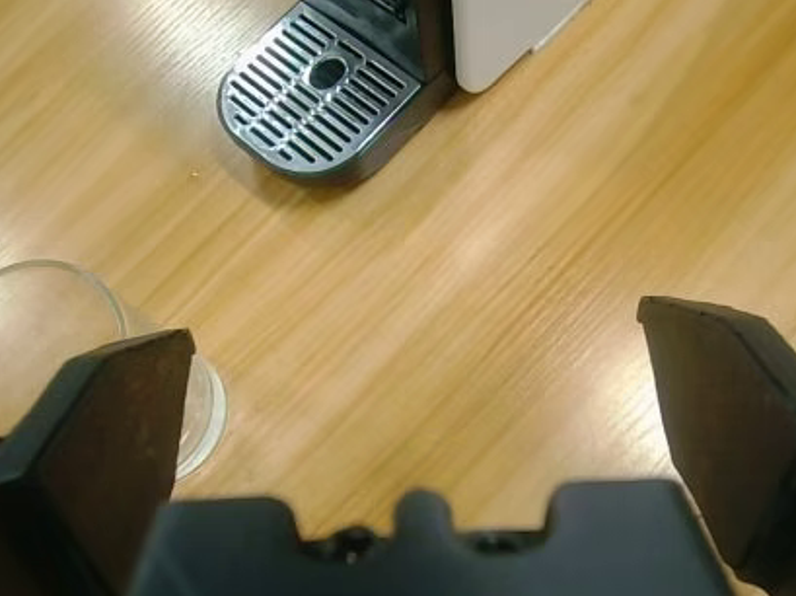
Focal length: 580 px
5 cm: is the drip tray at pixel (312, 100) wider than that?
Yes.
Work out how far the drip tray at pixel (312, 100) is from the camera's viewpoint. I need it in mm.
Approximately 269 mm.
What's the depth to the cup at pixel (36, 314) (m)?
0.283 m or so.
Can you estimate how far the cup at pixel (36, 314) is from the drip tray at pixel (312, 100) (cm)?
I'd say 17.0 cm.
